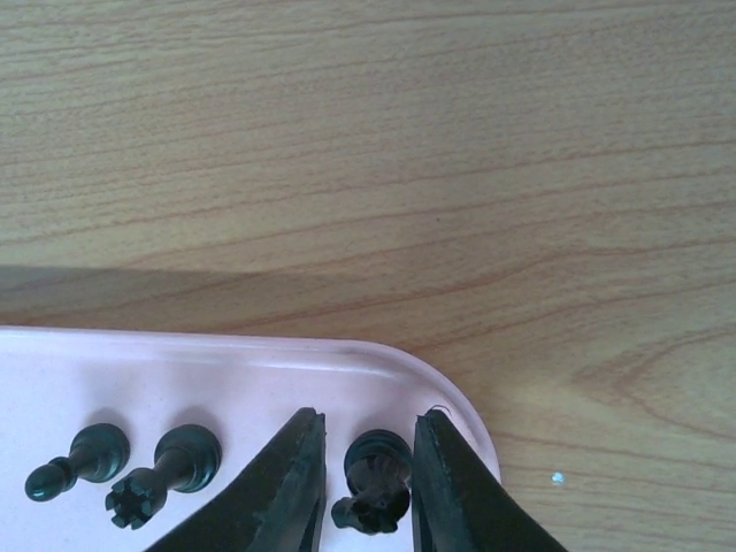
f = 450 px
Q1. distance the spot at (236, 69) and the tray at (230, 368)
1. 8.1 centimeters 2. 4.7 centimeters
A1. 1

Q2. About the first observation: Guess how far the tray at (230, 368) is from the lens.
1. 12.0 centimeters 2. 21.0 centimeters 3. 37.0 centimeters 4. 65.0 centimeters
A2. 1

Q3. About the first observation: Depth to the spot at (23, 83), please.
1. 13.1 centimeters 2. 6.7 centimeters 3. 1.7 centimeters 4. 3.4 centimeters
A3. 1

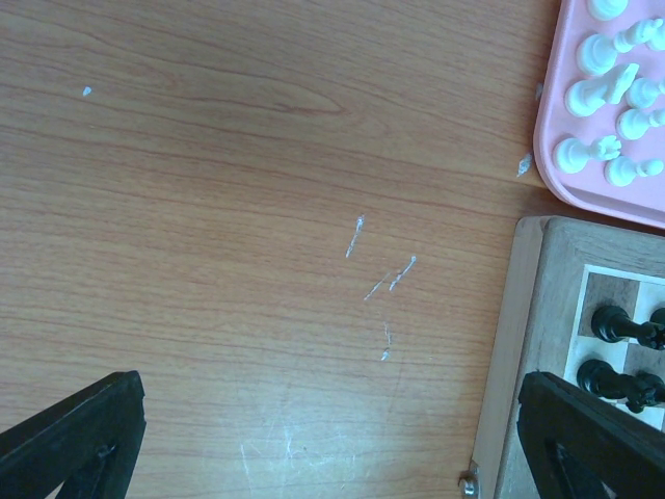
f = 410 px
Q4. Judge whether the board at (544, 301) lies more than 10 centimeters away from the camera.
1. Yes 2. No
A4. 1

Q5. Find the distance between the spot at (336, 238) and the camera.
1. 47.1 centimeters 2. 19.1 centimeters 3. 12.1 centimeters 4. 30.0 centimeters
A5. 2

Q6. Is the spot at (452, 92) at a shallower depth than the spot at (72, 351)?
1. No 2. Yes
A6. 1

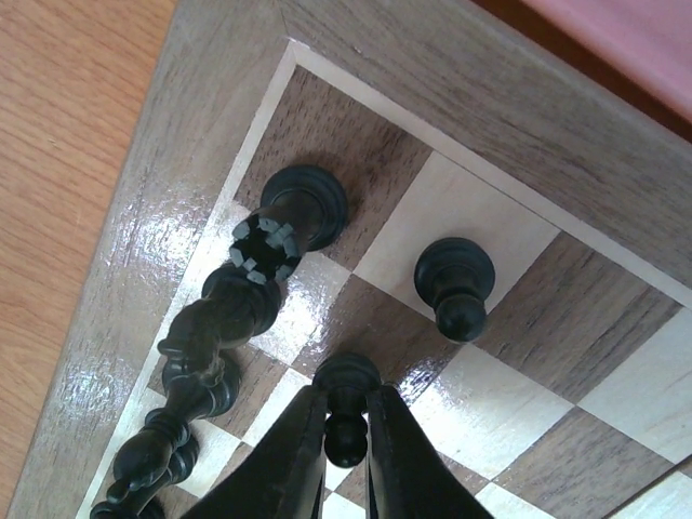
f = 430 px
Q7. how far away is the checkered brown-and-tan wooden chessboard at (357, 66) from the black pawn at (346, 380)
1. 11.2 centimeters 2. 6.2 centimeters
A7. 2

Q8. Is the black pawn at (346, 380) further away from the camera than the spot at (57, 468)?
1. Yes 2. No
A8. 2

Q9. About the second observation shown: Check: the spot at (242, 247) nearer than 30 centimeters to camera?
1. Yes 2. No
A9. 1

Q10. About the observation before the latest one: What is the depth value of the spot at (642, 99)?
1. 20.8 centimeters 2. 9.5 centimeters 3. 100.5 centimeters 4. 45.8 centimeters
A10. 1

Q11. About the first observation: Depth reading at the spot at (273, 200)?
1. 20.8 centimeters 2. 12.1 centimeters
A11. 2

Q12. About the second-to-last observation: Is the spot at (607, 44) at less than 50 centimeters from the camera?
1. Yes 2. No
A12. 1

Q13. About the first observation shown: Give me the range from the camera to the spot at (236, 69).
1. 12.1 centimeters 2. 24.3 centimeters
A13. 1

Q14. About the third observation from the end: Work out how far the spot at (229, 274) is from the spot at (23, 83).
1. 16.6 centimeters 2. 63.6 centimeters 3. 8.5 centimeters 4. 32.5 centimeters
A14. 3

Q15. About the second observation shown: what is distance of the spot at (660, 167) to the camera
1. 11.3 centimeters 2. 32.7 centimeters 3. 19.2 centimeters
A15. 3

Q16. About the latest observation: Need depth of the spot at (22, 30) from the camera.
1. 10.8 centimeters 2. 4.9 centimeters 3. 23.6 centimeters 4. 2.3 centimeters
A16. 1

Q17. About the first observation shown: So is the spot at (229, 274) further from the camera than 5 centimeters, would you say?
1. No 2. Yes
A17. 2

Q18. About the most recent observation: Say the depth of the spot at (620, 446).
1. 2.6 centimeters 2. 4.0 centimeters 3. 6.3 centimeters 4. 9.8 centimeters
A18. 4

